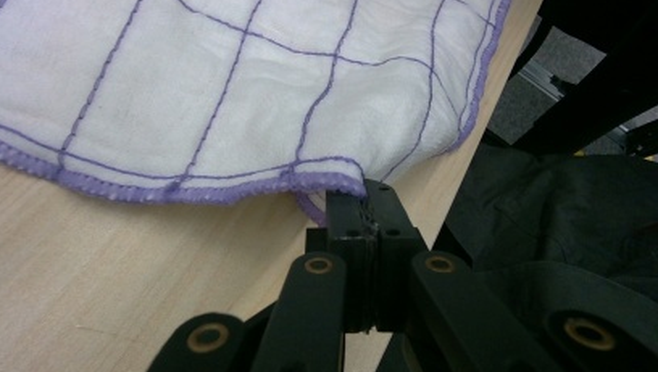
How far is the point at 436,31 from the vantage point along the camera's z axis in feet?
0.604

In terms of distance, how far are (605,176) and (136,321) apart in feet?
1.110

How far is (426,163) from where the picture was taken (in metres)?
0.176

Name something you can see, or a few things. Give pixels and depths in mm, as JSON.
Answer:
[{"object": "desk", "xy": [108, 263], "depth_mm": 121}, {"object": "cloth", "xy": [229, 87], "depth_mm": 153}]

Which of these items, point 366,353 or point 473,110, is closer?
point 366,353

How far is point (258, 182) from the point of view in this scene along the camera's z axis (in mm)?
120

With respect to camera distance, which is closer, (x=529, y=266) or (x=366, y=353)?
(x=366, y=353)

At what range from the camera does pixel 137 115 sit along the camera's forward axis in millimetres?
128

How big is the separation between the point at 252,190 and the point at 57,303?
0.237 feet

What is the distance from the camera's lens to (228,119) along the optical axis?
0.144 metres

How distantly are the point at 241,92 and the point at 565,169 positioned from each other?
0.272 metres

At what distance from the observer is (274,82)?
0.162 meters

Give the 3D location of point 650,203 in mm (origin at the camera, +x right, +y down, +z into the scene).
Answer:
(245, 13, 265)

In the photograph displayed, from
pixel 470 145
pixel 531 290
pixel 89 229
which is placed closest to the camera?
pixel 89 229

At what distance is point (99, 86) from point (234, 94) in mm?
50

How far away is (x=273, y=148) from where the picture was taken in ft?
0.449

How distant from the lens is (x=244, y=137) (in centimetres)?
14.1

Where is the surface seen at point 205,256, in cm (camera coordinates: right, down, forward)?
(-4.6, 2.6, 13.1)
